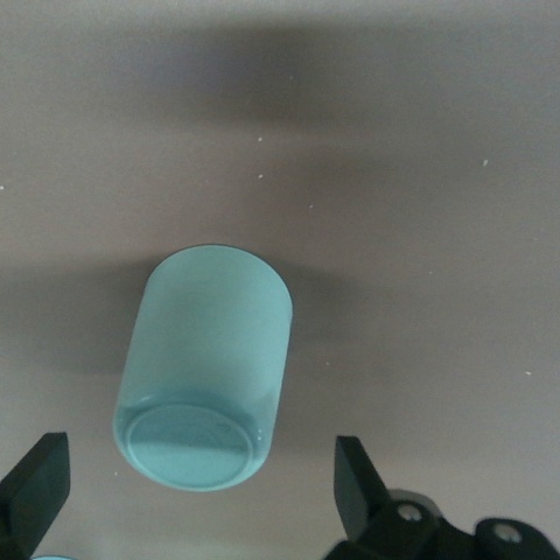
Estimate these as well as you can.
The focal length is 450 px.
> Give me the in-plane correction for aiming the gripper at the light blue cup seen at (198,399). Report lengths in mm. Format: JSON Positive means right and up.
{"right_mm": -1, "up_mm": 24}
